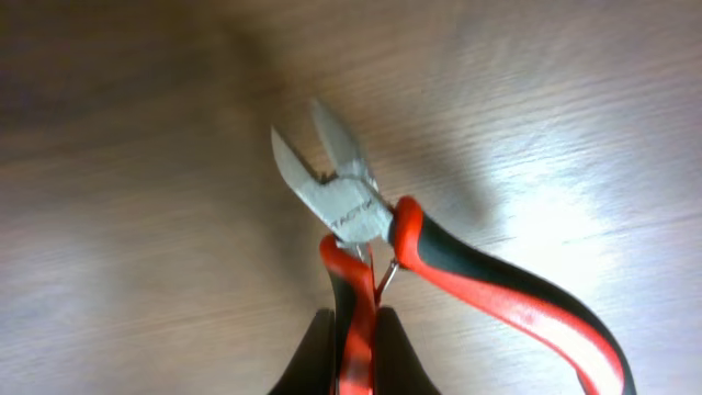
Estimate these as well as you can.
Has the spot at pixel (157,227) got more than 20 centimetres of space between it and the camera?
No.

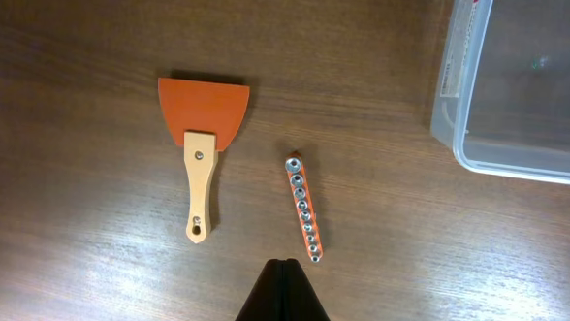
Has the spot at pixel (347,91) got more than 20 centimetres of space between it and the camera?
Yes.

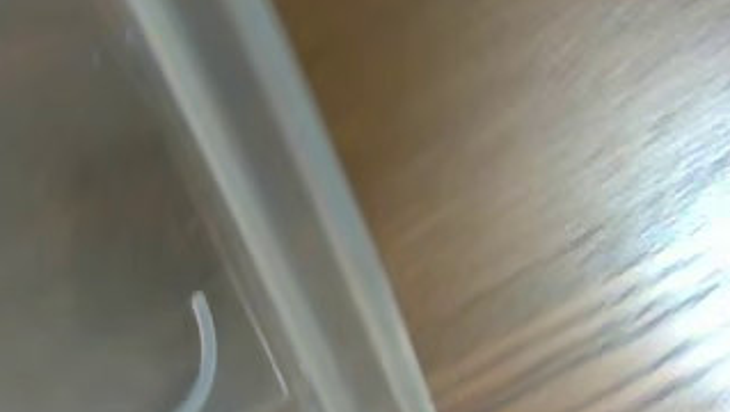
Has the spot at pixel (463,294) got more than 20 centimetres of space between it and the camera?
No.

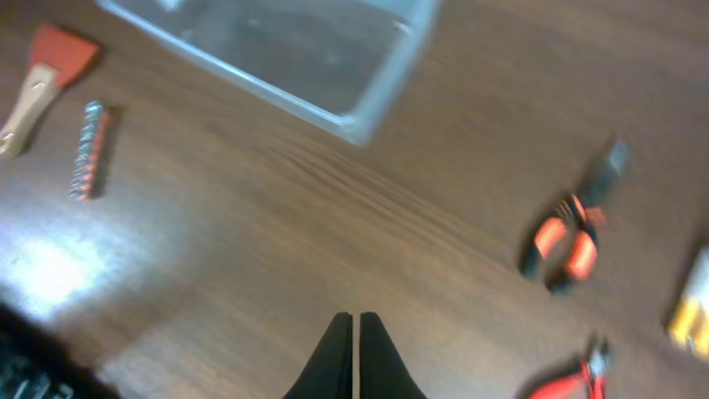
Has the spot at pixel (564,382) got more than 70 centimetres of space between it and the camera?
No.

